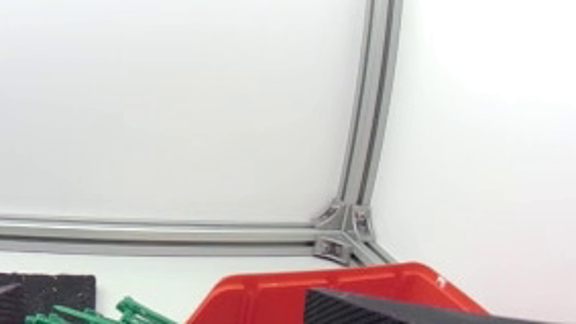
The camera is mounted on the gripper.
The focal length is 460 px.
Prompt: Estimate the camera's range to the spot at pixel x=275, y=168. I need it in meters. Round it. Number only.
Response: 0.67

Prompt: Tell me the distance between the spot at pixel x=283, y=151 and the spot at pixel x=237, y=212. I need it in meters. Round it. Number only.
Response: 0.11

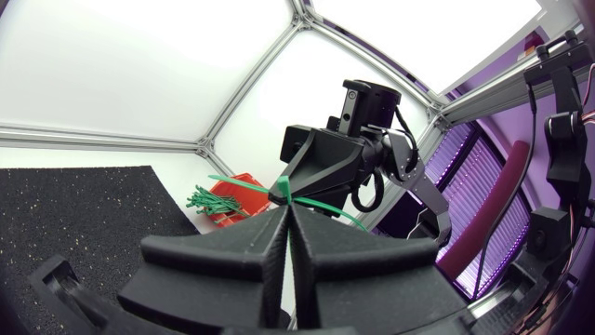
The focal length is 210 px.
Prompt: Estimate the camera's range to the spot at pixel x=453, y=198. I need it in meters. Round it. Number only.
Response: 2.05

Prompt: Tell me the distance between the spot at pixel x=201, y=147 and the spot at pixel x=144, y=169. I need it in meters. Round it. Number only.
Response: 0.37

